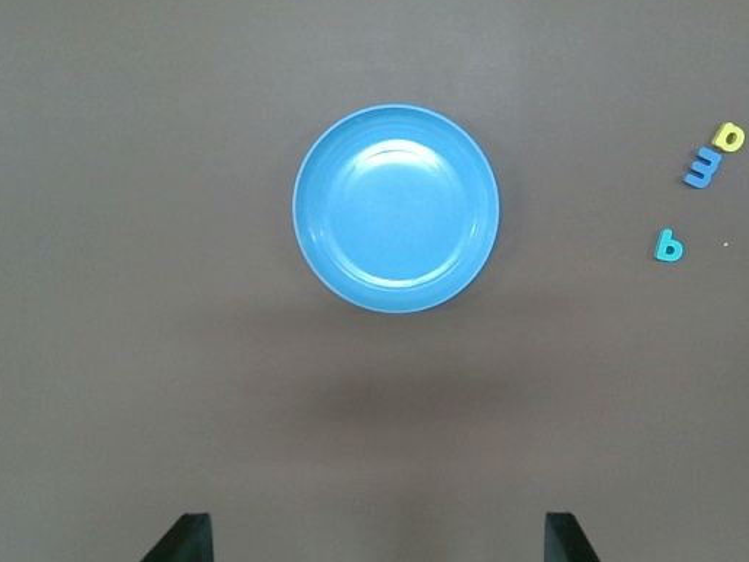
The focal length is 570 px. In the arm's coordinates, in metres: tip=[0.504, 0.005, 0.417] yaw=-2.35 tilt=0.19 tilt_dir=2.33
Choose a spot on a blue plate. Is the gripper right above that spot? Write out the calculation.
Blue plate: pixel (397, 207)
Going straight down, the gripper lands at: (408, 259)
Gap right in the picture ≈ -0.009 m
Gap up in the picture ≈ 0.052 m
Picture right, in the arm's axes = (cos(yaw), sin(yaw)) = (cos(-2.35), sin(-2.35)) = (-0.703, -0.711)
Picture up, in the arm's axes = (-sin(yaw), cos(yaw)) = (0.711, -0.703)
Move = gap right · picture right + gap up · picture up = -0.009 · (-0.703, -0.711) + 0.052 · (0.711, -0.703) = (0.043, -0.030) m
New position = tip + move = (0.504, 0.005) + (0.043, -0.030) = (0.547, -0.025) m
Length of the move = √(0.043² + (-0.030)²) = 0.052 m
Lined up (within 0.02 m)? 0.052 ≥ 0.02, so no
